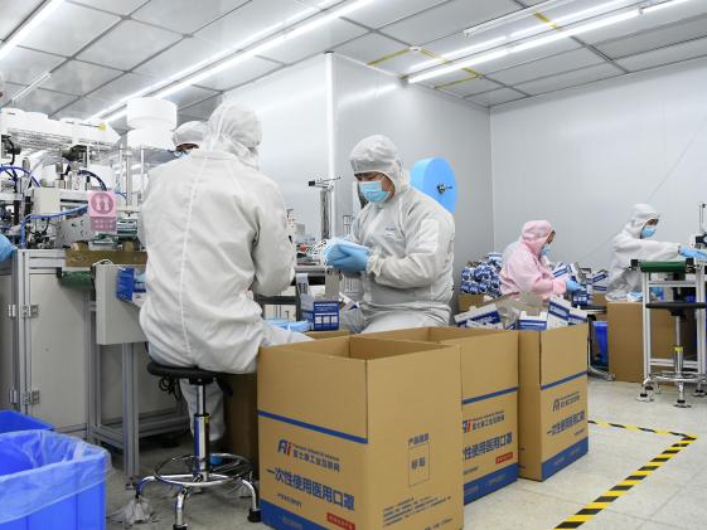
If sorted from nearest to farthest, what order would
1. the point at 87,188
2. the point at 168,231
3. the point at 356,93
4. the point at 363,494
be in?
the point at 363,494 < the point at 168,231 < the point at 87,188 < the point at 356,93

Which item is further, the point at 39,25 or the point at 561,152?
the point at 561,152

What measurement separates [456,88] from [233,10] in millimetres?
2847

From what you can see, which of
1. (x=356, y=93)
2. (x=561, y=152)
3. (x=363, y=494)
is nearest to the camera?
(x=363, y=494)

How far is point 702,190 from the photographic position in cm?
556

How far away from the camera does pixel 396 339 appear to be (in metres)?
1.97

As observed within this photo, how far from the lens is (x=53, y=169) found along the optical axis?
3646 mm

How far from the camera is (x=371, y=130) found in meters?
5.59

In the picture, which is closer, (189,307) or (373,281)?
(189,307)

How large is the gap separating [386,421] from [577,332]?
120 centimetres

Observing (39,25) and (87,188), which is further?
(39,25)

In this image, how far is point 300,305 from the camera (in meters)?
2.44

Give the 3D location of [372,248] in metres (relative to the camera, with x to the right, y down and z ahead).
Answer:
(0.08, -0.07, 2.59)

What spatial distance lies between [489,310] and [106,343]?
1.44m

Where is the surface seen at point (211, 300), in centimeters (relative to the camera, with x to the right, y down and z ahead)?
(-40, 10, 162)

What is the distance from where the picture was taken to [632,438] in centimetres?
272

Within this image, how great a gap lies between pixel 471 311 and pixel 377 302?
401mm

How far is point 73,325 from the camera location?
240 centimetres

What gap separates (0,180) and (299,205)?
9.48 ft

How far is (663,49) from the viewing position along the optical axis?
17.7ft

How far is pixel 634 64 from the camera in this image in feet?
18.9

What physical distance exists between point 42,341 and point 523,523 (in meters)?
1.90

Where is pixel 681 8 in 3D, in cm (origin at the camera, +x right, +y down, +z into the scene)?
(250, -197, 457)
